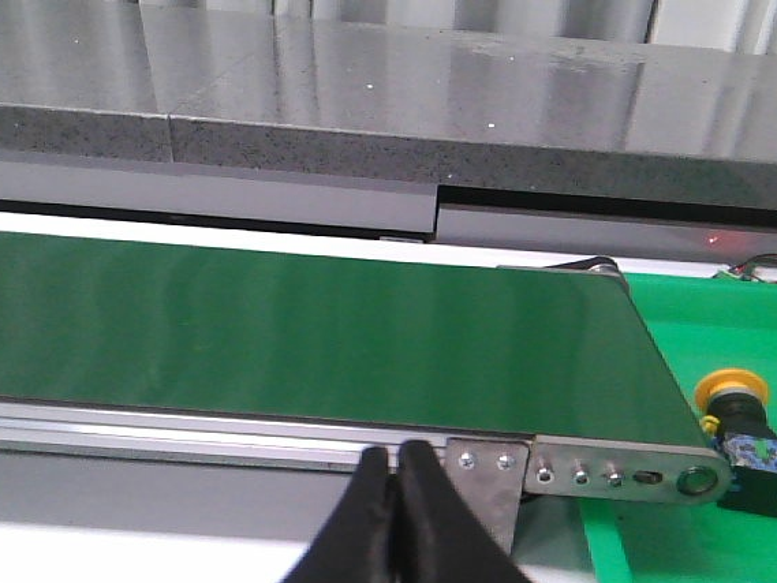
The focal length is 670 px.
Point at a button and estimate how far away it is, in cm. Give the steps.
Location: (740, 434)
Endpoints: (732, 369), (767, 515)
Span in pixels = sqrt((767 - 732)^2 + (515 - 369)^2) = 150 px
True span: about 8.3 cm
Distance = focal length * true span / span in pixels = 670 * 8.3 / 150 = 37.1 cm
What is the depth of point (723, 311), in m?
0.490
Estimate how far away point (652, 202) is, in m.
0.586
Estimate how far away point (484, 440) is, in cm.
27.4
